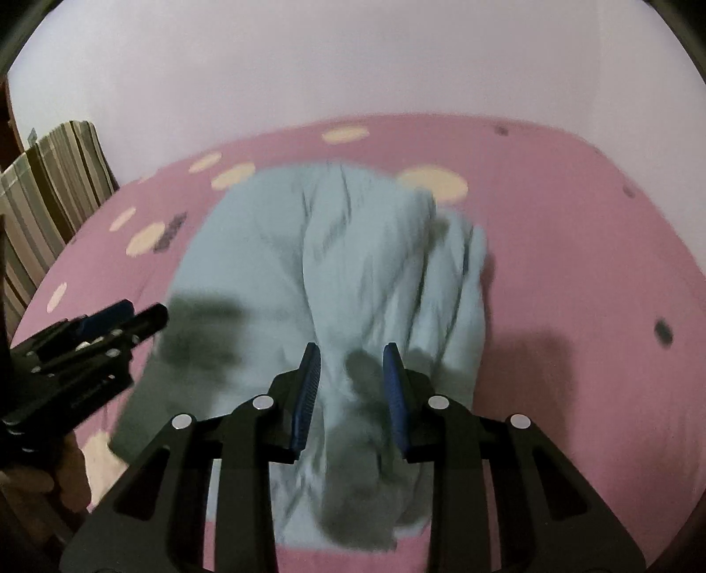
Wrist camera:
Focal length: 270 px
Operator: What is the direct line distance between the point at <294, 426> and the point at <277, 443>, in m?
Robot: 0.007 metres
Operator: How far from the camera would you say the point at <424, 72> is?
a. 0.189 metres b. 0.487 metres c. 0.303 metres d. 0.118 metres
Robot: b
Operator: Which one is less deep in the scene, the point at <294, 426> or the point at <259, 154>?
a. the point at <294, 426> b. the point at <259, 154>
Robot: a
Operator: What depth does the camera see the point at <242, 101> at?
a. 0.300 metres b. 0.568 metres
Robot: b
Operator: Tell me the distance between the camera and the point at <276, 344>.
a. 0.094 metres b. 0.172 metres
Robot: b
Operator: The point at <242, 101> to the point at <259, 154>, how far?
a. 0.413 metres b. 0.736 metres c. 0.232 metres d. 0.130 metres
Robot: c
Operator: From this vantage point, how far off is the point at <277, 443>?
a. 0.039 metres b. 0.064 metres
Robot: b
